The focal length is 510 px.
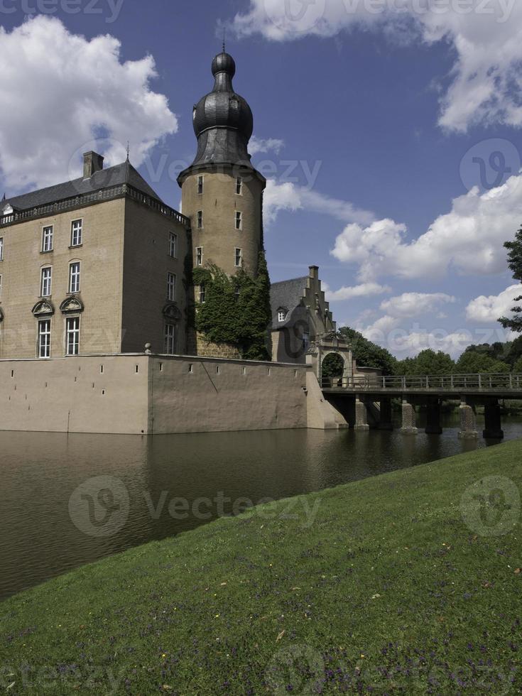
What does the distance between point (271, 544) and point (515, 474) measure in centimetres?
477

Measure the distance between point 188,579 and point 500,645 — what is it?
3.91 m

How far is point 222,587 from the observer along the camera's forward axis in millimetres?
6301

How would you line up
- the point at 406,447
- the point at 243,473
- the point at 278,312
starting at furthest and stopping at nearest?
1. the point at 278,312
2. the point at 406,447
3. the point at 243,473

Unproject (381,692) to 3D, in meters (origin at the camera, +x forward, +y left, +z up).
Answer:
(4.07, -0.97, -2.75)

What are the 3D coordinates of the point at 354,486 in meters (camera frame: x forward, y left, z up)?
(12.91, -2.36, -3.50)

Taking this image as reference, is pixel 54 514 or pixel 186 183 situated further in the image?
pixel 186 183

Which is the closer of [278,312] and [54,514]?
[54,514]

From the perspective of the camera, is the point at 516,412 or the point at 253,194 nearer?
the point at 253,194

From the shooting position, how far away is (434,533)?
686 centimetres

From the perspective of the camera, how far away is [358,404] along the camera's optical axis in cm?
3862

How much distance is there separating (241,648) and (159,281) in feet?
107

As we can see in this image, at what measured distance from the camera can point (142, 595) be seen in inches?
253

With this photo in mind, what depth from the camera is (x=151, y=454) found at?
70.1 feet

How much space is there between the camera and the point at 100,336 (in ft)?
107

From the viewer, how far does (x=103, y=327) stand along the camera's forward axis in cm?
3253

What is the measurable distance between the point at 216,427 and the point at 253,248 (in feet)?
50.4

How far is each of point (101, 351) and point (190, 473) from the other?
17.6m

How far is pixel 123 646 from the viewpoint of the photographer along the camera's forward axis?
17.0 feet

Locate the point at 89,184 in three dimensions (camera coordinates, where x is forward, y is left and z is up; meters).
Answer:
(37.03, 12.46, 11.91)

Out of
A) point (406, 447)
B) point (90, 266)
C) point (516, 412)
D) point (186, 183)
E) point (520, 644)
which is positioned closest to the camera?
point (520, 644)

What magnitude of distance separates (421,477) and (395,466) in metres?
8.35

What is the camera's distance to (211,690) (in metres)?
4.38
